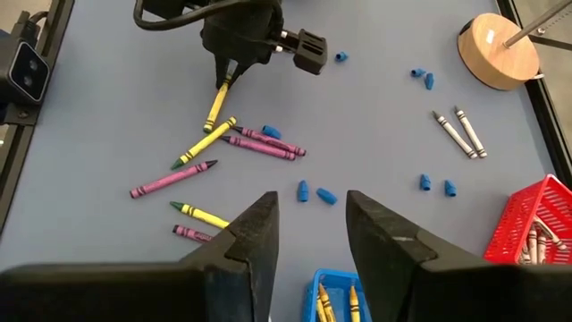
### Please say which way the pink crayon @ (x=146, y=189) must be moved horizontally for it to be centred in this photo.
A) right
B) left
A

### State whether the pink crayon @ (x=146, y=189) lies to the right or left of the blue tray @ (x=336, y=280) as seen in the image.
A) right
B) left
B

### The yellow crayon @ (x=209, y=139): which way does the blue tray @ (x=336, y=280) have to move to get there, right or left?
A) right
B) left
B

